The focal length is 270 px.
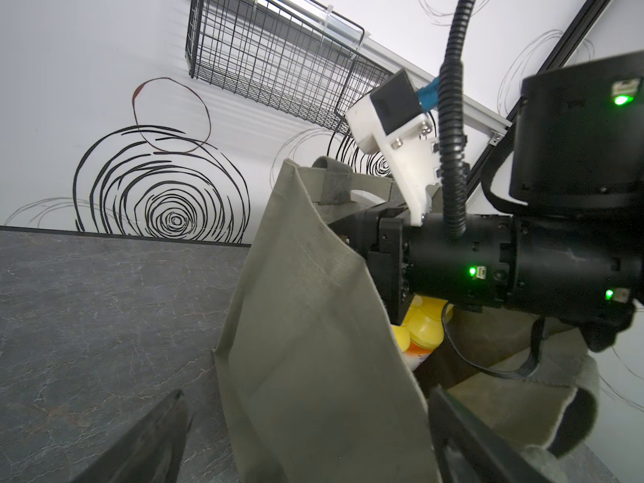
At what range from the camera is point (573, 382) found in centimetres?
19.2

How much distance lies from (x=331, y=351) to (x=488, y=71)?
0.738 metres

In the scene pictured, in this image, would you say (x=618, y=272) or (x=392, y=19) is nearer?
(x=618, y=272)

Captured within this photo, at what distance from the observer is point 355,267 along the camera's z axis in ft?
0.531

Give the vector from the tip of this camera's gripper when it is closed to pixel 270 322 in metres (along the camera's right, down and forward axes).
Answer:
(-0.040, 0.015, 0.140)

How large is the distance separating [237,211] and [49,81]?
34.4cm

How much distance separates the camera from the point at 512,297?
0.158m

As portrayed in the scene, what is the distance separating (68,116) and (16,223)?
199mm

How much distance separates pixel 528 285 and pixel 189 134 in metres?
0.522

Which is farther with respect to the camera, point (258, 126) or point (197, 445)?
point (258, 126)

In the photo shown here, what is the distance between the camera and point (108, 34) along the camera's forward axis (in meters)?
0.362

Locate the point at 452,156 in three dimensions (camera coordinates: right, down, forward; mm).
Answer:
(64, -40, 139)

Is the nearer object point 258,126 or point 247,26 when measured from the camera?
point 247,26

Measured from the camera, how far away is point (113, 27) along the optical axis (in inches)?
14.19

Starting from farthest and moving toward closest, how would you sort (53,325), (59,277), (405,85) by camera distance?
(59,277)
(53,325)
(405,85)

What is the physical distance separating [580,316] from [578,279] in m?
0.020

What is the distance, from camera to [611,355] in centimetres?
58.2

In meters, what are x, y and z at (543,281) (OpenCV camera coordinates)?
(0.116, 0.020, 0.149)

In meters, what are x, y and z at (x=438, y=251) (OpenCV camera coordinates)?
(0.072, 0.006, 0.172)

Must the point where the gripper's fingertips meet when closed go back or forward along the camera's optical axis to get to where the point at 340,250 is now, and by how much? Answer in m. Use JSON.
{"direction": "forward", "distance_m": 0.076}

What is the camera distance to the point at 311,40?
43.8cm

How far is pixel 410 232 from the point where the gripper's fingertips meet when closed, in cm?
12.2

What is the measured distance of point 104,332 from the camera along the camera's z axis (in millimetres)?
343

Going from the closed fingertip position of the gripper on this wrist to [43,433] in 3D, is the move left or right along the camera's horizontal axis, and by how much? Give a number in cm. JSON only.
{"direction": "left", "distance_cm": 27.1}

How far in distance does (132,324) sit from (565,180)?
0.467m

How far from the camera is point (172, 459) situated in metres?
0.080

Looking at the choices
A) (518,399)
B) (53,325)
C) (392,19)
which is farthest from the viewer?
(392,19)
